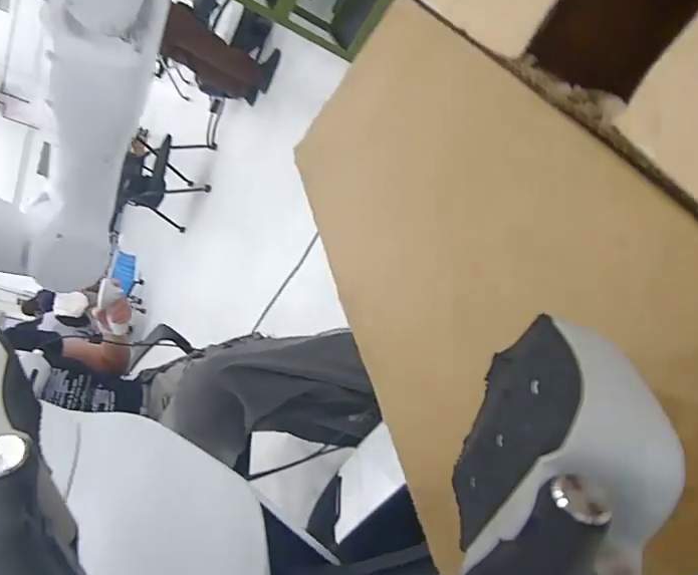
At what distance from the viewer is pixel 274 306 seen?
79.78 inches

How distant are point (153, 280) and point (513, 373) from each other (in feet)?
13.446

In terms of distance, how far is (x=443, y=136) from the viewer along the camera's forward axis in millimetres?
220

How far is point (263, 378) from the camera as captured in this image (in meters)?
0.850

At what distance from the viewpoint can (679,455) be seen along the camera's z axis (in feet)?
0.268

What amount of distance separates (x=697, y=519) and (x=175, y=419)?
909 mm

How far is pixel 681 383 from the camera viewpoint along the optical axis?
4.98 inches

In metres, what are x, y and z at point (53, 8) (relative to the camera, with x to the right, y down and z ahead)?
(-0.274, -0.262, 0.408)

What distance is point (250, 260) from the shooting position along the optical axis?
7.806 feet

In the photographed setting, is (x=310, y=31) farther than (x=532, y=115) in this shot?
Yes

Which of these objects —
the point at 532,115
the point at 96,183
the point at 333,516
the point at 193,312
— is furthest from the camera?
the point at 193,312

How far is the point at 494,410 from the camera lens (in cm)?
10.1

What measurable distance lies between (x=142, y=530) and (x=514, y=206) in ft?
1.048

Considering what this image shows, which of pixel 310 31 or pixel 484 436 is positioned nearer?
pixel 484 436

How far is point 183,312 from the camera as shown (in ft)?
9.966

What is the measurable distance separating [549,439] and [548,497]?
10 mm

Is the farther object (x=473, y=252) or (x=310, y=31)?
(x=310, y=31)

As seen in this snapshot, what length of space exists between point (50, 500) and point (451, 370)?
0.137 metres

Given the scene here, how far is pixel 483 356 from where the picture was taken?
172 mm

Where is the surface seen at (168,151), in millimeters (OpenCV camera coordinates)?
(-1438, -1057, 3603)

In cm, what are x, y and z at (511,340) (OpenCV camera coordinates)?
(5.0, 1.8, 16.6)

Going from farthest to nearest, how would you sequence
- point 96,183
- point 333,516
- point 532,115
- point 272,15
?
point 272,15, point 333,516, point 96,183, point 532,115
